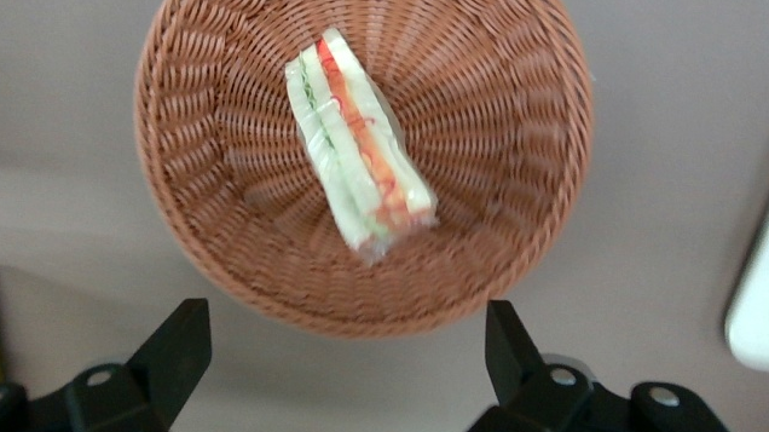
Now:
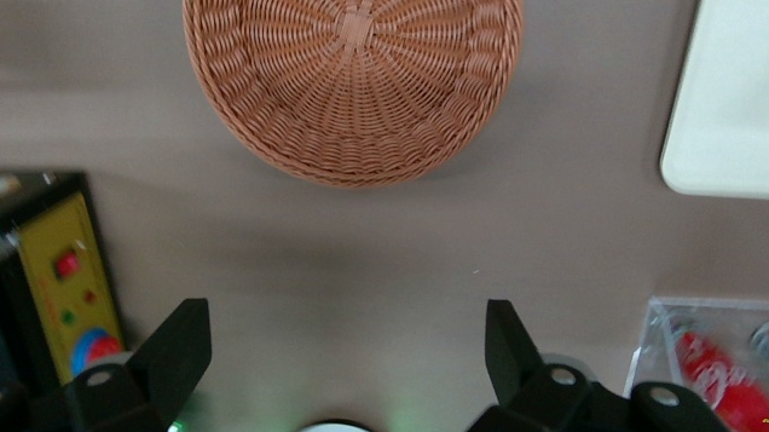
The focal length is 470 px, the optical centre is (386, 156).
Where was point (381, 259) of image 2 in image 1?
[365, 406]
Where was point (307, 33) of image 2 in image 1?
hidden
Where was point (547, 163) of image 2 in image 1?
[586, 314]
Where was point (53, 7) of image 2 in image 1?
out of view
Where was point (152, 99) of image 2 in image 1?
[90, 186]
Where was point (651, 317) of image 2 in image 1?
out of view
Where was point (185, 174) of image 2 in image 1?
[124, 281]
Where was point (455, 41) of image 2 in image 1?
[492, 160]
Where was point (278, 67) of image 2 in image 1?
[258, 168]
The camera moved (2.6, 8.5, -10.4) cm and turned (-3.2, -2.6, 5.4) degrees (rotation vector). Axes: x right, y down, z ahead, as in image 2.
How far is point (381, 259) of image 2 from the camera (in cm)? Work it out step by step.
Match in image 1: (365, 406)
Lens distortion: small
Without the rotation = (365, 406) rotated by (3.2, 2.6, -5.4) degrees = (408, 373)
Disparity in y = 373 - 259 = 114 px
Pixels from centre = 373 - 156 = 217 px
Depth = (focal length × move down - pixels from centre × move ahead) / disparity = (470 × 8.5 - 217 × (-10.4)) / 114 = (3995 - (-2256.8)) / 114 = 6251.8 / 114 = 54.8 cm
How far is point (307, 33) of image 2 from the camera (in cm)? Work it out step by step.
Match in image 1: hidden, so can't triangulate
Depth ≈ 45.1 cm
